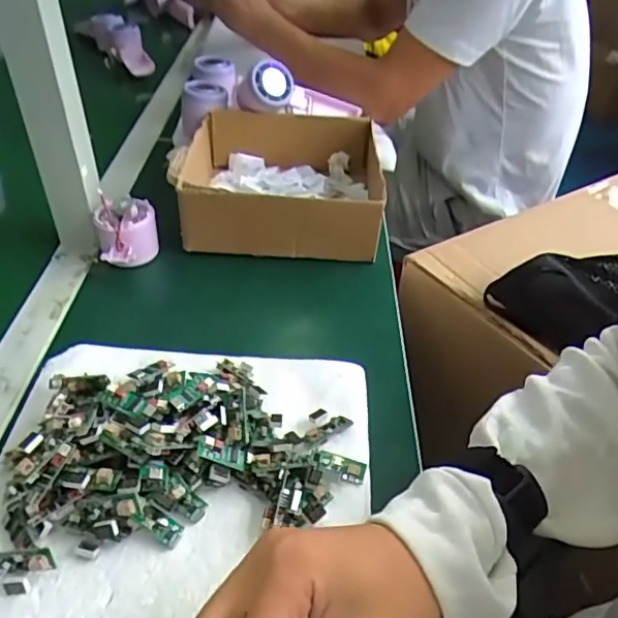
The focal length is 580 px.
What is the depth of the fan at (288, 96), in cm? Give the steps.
Opposite edges: (236, 99), (359, 107)
Physical size ≈ 15.5 cm
Apparent size = √((359 − 236)² + (107 − 99)²) = 123 px
Distance = focal length × physical size / apparent size = 580 × 15.5 / 123 = 73.1 cm
